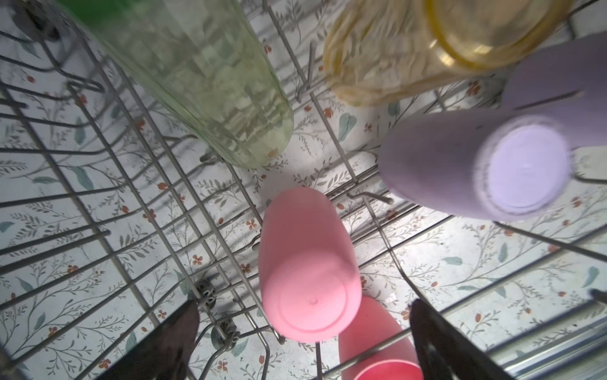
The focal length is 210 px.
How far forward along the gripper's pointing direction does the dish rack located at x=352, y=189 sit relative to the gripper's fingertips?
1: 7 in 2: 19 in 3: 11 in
1
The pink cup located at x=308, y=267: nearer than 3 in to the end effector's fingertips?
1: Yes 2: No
1
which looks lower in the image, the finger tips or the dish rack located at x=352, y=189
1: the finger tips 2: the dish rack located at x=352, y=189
1
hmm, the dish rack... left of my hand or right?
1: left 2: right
2
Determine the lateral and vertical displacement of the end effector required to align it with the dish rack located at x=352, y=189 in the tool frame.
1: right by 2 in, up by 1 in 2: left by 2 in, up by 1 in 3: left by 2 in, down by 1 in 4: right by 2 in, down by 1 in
4
